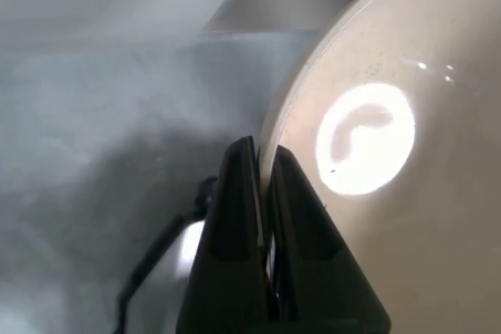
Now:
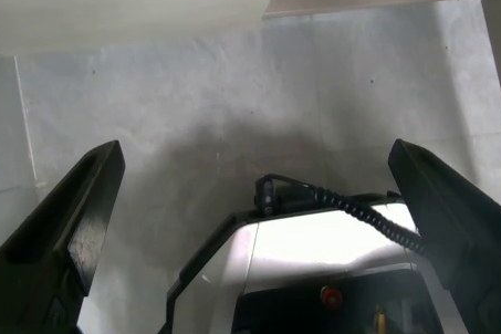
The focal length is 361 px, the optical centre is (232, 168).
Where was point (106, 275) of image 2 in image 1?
[42, 290]
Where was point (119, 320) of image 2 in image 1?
out of view
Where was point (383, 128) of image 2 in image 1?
hidden
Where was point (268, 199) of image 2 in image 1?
[211, 198]
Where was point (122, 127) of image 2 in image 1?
[53, 138]
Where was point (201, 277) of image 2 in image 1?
[154, 275]
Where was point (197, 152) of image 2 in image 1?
[133, 160]
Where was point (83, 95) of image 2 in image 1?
[10, 106]
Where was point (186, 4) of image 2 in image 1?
[133, 22]
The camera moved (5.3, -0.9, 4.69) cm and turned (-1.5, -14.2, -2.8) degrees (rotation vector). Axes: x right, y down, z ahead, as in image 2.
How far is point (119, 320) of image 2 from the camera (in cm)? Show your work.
In image 1: out of view, so can't triangulate
Estimated depth ≈ 73.1 cm
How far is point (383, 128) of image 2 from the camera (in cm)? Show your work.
In image 1: hidden, so can't triangulate
Estimated depth ≈ 70.7 cm
